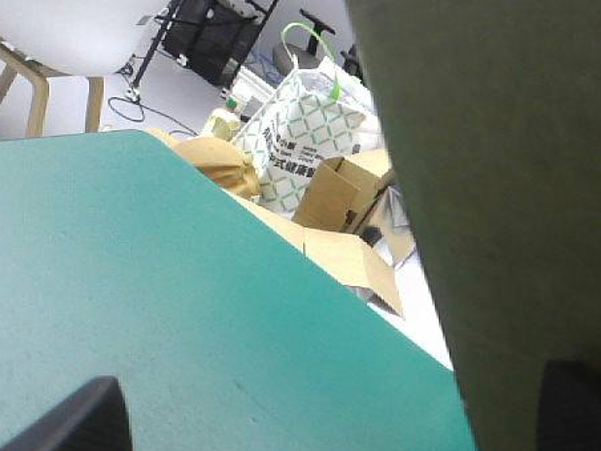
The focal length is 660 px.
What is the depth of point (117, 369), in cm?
51.3
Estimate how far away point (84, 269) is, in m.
0.592
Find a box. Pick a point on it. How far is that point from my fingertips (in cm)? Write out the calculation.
Where the fingertips would meet: at (334, 416), depth ≈ 12.0 cm
Box: at (347, 184), depth ≈ 133.0 cm
Forward = object depth - fingertip depth = 133.0 - 12.0 = 121.0 cm
Right of the fingertips ≈ 4.2 cm
Down from the fingertips ≈ -15.3 cm
Straight-line distance = sqrt(forward^2 + right^2 + down^2) = sqrt(121.0^2 + 4.2^2 + (-15.3)^2) = 122.0 cm
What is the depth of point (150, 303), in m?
0.606
